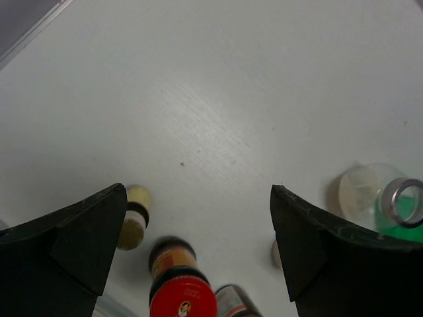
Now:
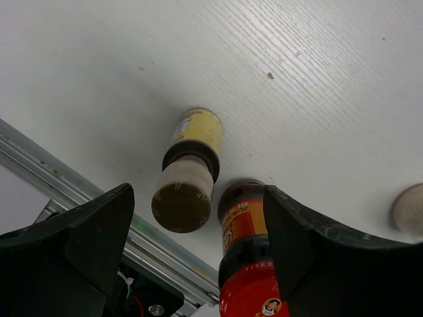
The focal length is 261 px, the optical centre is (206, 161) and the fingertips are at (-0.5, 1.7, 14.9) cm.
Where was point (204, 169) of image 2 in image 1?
[141, 216]
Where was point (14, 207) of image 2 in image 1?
out of view
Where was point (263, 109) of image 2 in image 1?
[179, 185]
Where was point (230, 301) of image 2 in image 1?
[157, 305]
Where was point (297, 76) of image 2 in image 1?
[199, 165]
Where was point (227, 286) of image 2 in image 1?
[155, 296]
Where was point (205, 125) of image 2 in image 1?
[140, 195]
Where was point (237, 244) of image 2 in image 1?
[162, 273]
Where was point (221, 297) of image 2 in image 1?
[151, 306]
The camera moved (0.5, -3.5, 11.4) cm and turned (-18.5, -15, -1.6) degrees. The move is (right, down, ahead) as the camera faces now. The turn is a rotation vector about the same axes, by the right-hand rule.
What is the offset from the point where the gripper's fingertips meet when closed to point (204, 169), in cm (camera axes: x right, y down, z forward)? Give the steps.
Match in image 1: (141, 216)
Lens distortion: small
With the camera's turn undone = (141, 216) rotated by (18.5, 15, 1.6) degrees = (211, 129)
Parallax in y = 129 - 169 = -40 px
Pixels from centre = 129 - 161 = -32 px
Depth = (focal length × move down - pixels from centre × move ahead) / parallax = (261 × (-3.5) - (-32) × 11.4) / (-40) = (-913.5 - (-364.8)) / (-40) = -548.7 / (-40) = 13.7 cm
Right of the camera = (x - centre x) × depth / focal length = (204 - 206) × 13.7 / 261 = -0.1 cm
Down from the camera = (y - centre y) × depth / focal length = (169 - 161) × 13.7 / 261 = 0.4 cm
From the fingertips = (right, down, depth) - fingertips = (-0.1, 0.4, 13.7) - (-0.5, 1.7, 14.9) = (0.4, -1.3, -1.2) cm
Is that point where the fingertips would close? maybe
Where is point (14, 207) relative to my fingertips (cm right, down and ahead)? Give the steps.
Match in image 1: out of view, so can't triangulate
Depth by eye ≈ 28.3 cm
Right of the camera ≈ -21.1 cm
Down from the camera ≈ 5.2 cm
From the fingertips = (right, down, depth) - fingertips = (-21.1, 5.2, 28.3) - (-0.5, 1.7, 14.9) = (-20.6, 3.5, 13.4) cm
Is that point where the fingertips would close? no
